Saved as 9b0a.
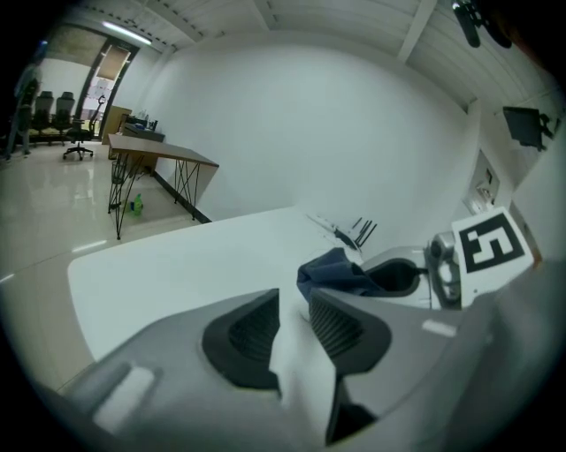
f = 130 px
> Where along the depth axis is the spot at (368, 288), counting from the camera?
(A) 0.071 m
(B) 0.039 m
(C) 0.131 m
C
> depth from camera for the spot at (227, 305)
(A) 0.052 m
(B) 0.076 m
B
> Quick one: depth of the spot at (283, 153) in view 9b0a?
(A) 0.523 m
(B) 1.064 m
B
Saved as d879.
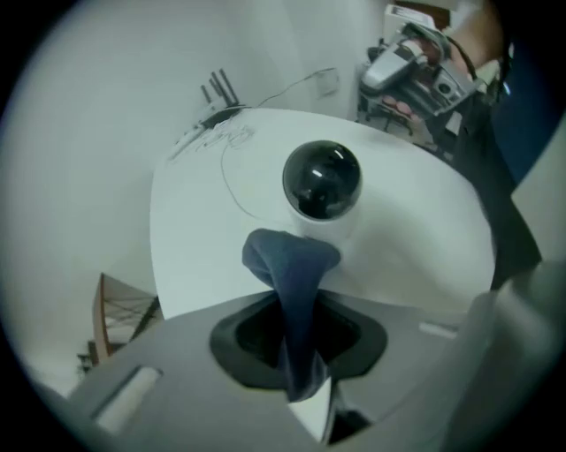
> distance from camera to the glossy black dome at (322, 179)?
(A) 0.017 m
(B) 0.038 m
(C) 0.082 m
C
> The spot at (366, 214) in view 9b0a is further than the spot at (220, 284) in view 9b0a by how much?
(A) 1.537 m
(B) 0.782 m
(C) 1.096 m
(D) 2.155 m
B
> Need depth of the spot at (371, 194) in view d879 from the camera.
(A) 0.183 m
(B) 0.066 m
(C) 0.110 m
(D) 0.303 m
A
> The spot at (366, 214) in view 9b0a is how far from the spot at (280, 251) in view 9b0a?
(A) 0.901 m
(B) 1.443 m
A
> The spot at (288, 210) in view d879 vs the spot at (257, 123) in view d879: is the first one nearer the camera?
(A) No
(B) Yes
B
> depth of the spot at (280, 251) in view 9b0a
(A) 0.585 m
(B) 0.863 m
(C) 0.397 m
C
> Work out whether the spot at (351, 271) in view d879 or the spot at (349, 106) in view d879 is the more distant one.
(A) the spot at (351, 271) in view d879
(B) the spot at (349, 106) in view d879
B
